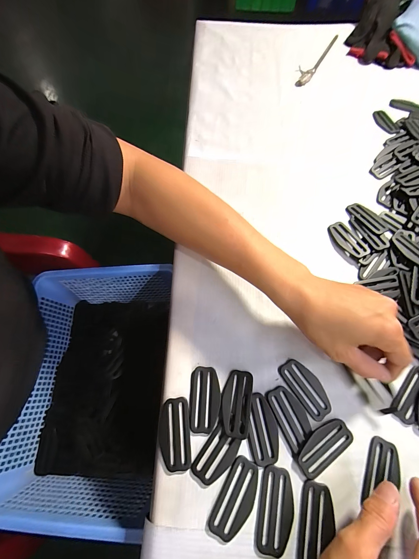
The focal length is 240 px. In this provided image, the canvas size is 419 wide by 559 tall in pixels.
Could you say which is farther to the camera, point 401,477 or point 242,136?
point 242,136

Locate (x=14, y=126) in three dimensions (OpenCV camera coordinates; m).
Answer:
(-0.132, -0.104, 0.163)

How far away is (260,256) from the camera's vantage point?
0.216 metres

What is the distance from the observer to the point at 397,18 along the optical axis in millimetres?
461

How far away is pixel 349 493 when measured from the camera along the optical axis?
0.217 m

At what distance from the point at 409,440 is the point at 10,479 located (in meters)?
0.464

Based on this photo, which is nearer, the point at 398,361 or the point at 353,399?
the point at 398,361

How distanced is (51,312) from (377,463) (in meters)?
0.456

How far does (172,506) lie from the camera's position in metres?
0.210

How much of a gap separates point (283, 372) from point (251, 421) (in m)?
0.057

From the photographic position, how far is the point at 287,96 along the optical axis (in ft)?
1.453

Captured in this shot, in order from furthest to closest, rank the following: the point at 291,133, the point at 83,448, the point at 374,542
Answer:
the point at 291,133 > the point at 83,448 > the point at 374,542

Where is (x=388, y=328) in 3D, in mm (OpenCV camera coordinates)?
(140, 38, 188)

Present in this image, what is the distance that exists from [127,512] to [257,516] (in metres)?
0.153

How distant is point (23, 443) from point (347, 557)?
383 mm

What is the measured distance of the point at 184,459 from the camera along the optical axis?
22.2 cm

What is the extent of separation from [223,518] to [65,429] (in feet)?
0.870

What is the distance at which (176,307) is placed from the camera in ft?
0.917

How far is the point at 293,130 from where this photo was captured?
40.6cm

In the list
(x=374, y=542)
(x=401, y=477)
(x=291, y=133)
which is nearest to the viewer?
(x=374, y=542)

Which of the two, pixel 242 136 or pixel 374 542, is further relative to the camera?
pixel 242 136

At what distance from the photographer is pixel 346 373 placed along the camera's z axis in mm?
256

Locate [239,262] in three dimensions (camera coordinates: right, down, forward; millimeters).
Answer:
(28, -16, 225)
